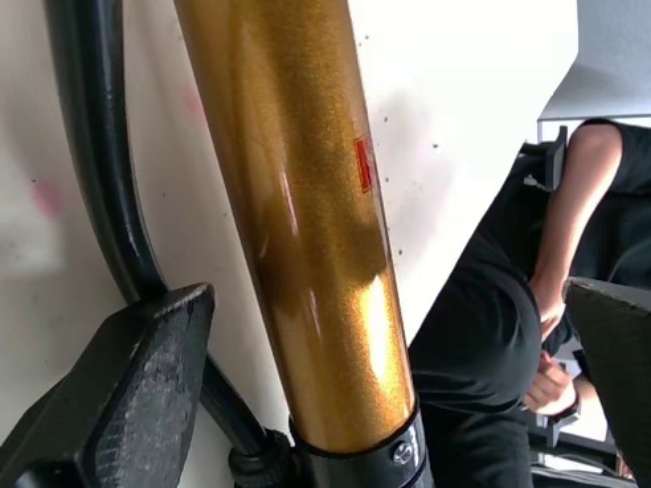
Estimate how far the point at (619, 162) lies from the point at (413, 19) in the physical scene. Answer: 0.802m.
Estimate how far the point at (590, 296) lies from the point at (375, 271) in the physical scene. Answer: 0.040m.
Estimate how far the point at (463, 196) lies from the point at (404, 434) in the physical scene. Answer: 0.157m.
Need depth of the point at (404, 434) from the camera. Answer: 0.112m.
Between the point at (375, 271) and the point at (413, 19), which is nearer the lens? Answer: The point at (375, 271).
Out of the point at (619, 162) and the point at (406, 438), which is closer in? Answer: The point at (406, 438).
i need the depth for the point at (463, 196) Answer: 0.247m.
